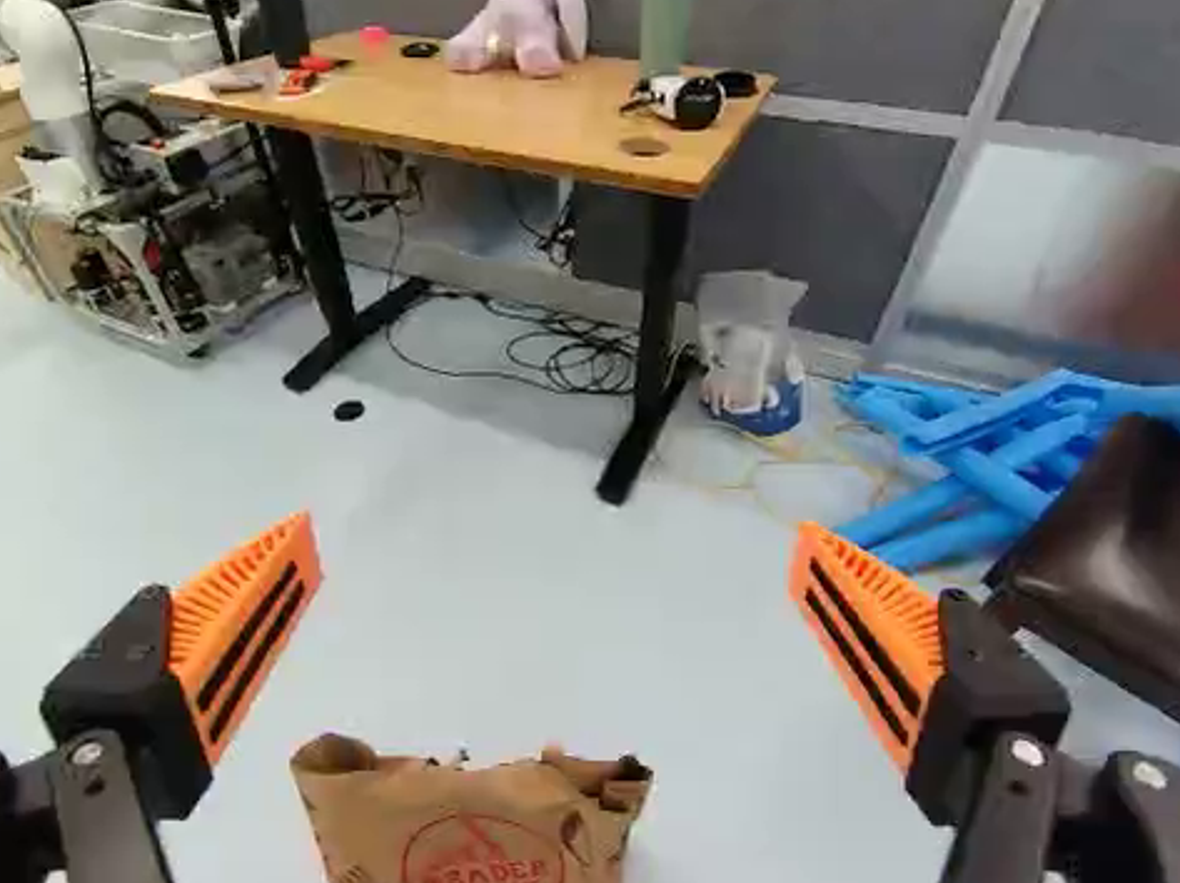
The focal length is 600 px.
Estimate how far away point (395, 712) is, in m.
0.958
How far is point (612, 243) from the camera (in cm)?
161.1
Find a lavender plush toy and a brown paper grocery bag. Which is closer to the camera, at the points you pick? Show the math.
Lavender plush toy: at (530, 26), depth ≈ 114.3 cm
Brown paper grocery bag: at (475, 874), depth ≈ 63.5 cm
Comparison: 63.5 < 114.3
Answer: brown paper grocery bag
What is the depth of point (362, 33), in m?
1.407
